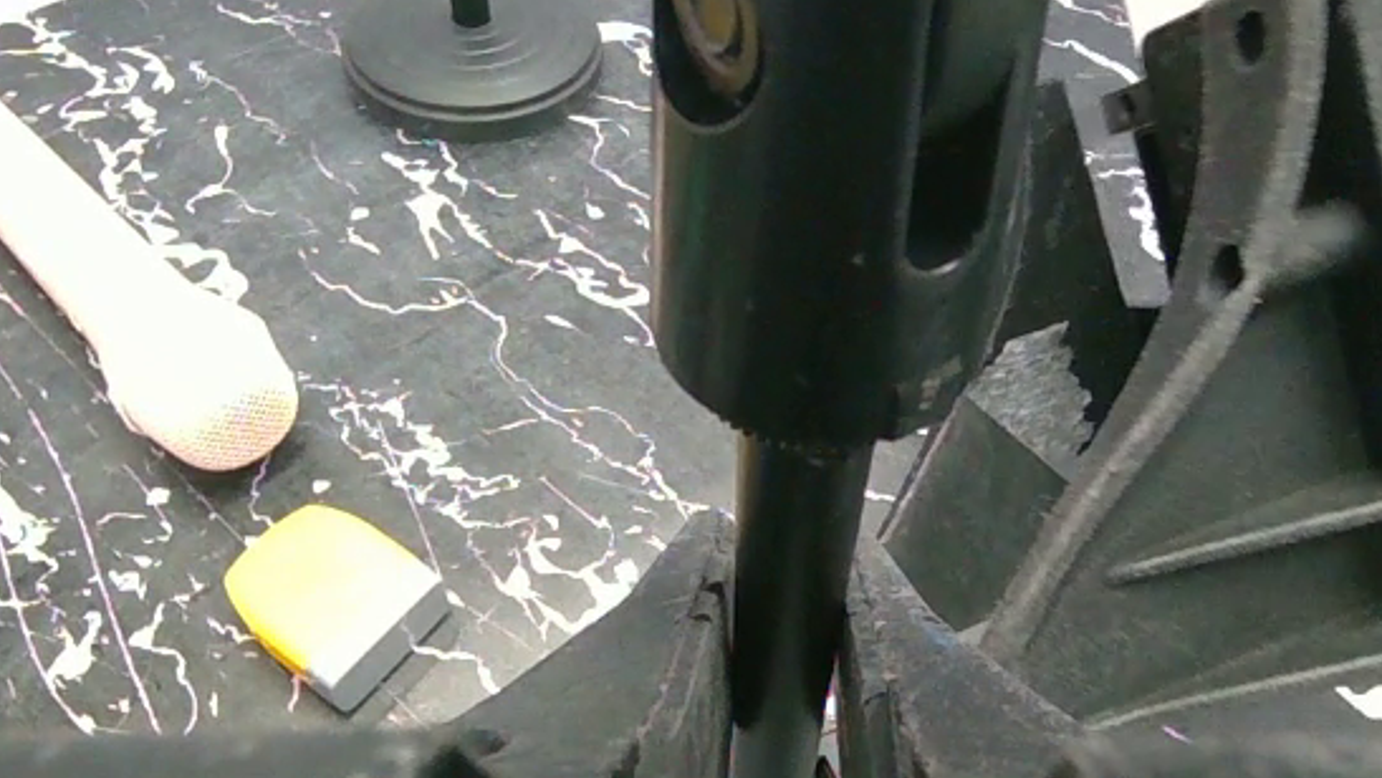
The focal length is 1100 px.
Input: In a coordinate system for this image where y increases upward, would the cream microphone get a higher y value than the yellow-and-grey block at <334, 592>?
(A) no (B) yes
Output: (B)
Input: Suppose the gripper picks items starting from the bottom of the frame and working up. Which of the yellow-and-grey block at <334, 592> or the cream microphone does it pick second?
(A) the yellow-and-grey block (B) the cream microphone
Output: (B)
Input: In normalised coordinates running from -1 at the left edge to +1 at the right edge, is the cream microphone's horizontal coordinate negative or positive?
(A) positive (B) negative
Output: (B)
